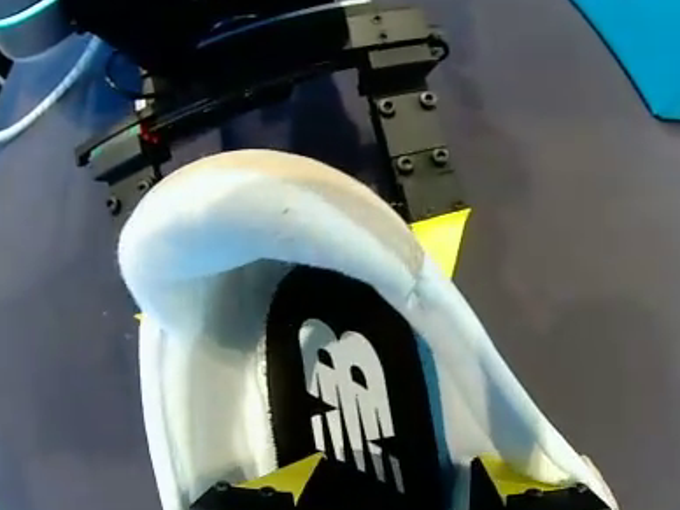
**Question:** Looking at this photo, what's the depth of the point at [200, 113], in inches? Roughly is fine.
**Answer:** 5 inches.

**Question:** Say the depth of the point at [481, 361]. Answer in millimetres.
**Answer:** 78 millimetres.

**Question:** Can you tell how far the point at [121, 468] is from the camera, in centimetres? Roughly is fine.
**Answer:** 15 centimetres.

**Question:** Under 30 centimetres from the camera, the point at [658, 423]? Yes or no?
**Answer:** Yes.

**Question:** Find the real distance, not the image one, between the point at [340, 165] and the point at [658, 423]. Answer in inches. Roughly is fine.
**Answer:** 8 inches.

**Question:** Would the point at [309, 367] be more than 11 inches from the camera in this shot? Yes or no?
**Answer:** No.

